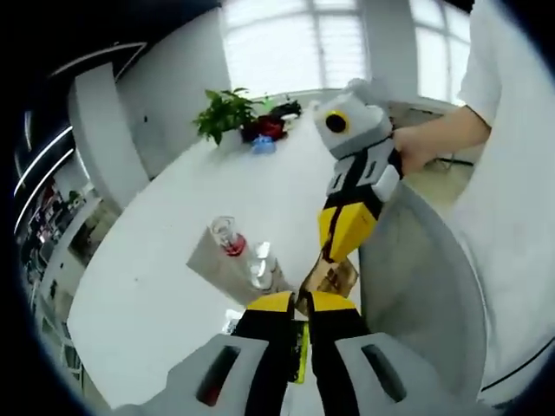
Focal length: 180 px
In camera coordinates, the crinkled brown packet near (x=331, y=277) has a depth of 14 centimeters.
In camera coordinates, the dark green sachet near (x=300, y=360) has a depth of 22 centimeters.
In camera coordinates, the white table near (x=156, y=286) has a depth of 35 centimeters.
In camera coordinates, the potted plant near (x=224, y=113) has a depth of 82 centimeters.
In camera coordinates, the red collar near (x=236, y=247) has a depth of 26 centimeters.
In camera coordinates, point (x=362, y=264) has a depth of 34 centimeters.
